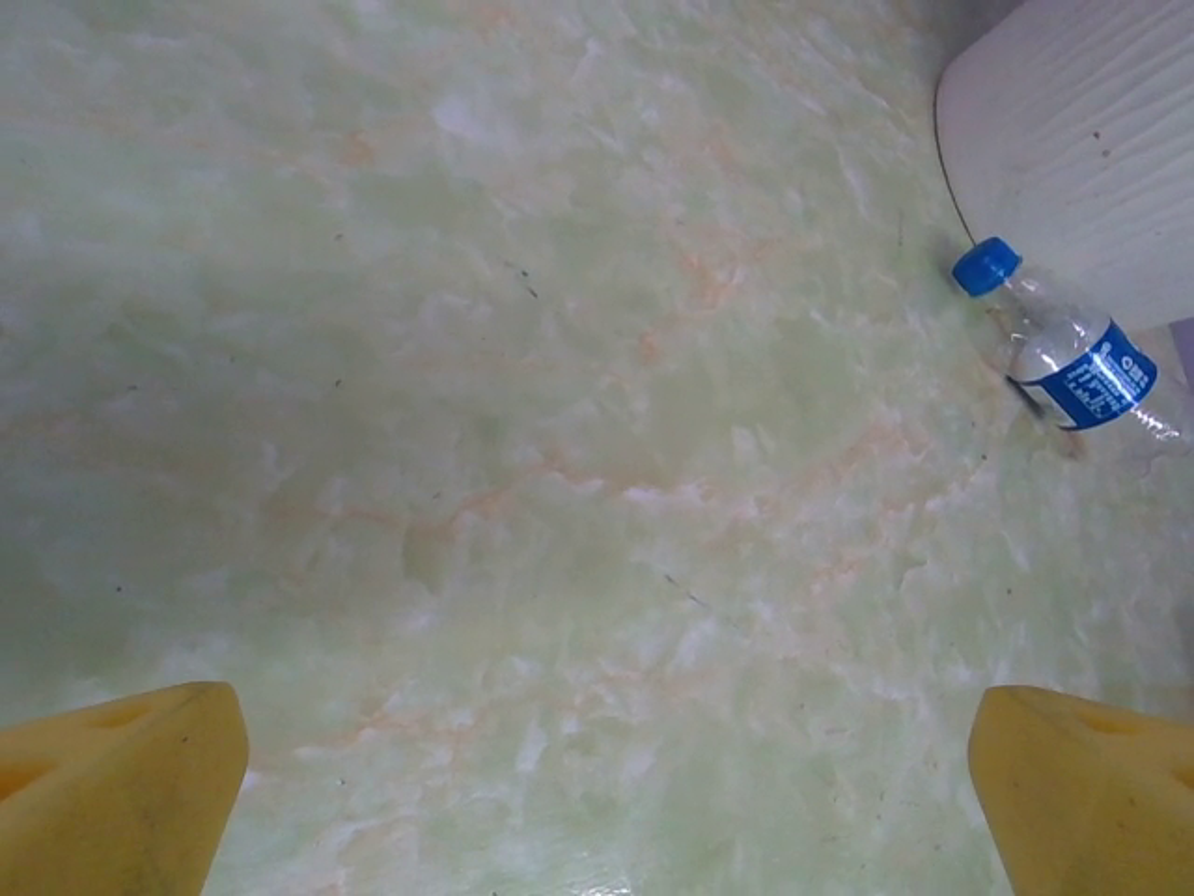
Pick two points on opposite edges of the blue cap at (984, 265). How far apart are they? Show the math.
True span ≈ 2.4 cm
Opposite edges: (970, 250), (1001, 282)
Apparent span = √((1001 − 970)² + (282 − 250)²) = 45 px
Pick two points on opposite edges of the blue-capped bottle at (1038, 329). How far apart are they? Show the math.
True span ≈ 16.1 cm
Opposite edges: (962, 257), (1170, 455)
Apparent span = √((1170 − 962)² + (455 − 257)²) = 287 px
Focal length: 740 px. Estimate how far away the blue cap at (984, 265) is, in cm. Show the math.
Depth = focal length × true span / apparent span = 740 × 2.4 / 45 = 39.5 cm
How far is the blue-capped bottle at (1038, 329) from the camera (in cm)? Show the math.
Depth = focal length × true span / apparent span = 740 × 16.1 / 287 = 41.5 cm
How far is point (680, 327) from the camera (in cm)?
29.4
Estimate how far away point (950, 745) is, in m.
0.319
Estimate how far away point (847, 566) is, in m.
0.311
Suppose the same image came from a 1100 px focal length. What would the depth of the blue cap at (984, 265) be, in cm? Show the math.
Depth = focal length × true span / apparent span = 1100 × 2.4 / 45 = 58.7 cm
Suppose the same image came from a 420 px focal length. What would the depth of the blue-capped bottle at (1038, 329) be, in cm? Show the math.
Depth = focal length × true span / apparent span = 420 × 16.1 / 287 = 23.6 cm
